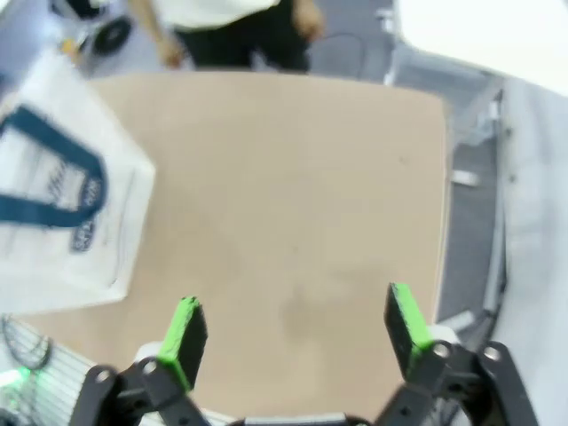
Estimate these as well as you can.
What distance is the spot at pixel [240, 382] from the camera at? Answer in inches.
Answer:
That's 17.6 in.
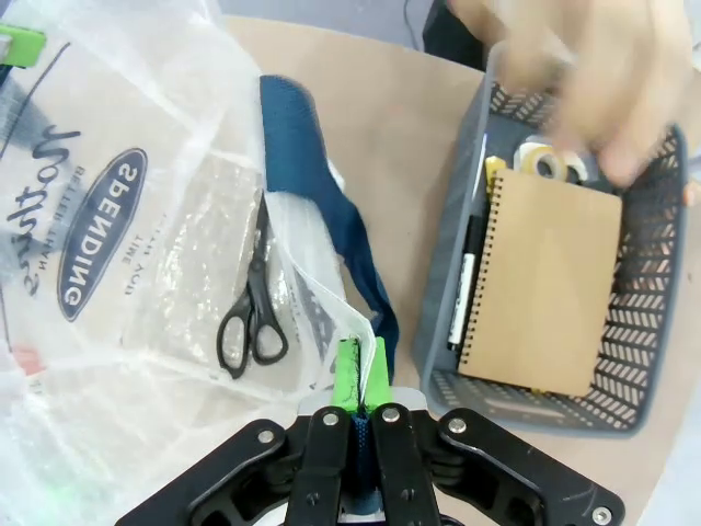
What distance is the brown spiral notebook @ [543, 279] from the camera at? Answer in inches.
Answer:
That's 14.0 in.
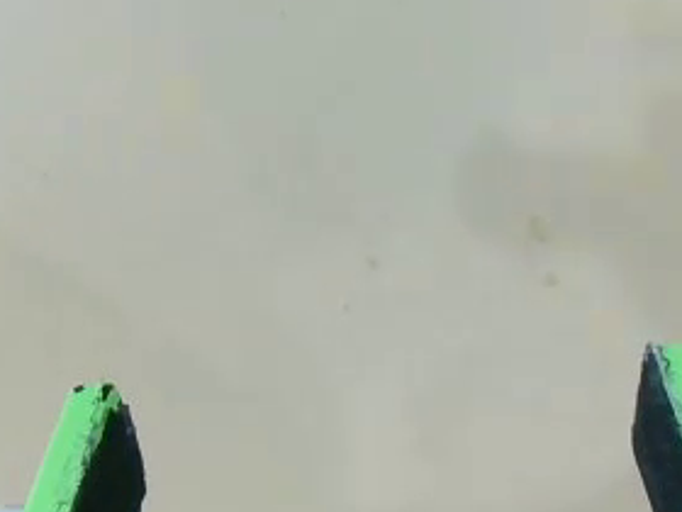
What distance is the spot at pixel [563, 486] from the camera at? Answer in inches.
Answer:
That's 15.4 in.
